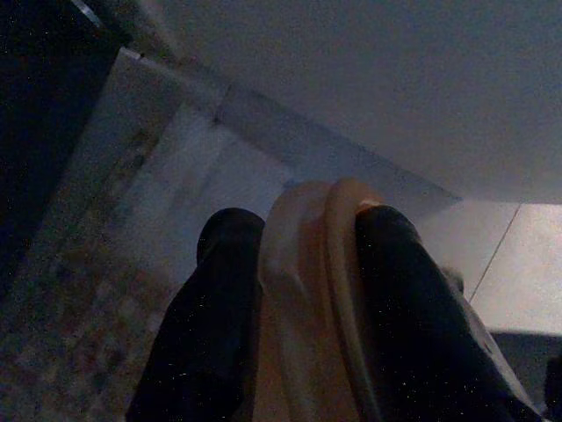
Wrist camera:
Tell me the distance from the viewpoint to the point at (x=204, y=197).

64.3 centimeters

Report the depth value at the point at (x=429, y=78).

28.0 centimeters

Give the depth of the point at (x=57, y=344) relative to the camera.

64.6 centimeters

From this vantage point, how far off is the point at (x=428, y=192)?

65.8 centimeters

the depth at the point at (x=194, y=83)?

63.5 centimeters

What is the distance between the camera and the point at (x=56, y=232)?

63.9 centimeters

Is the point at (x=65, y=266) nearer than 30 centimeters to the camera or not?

no

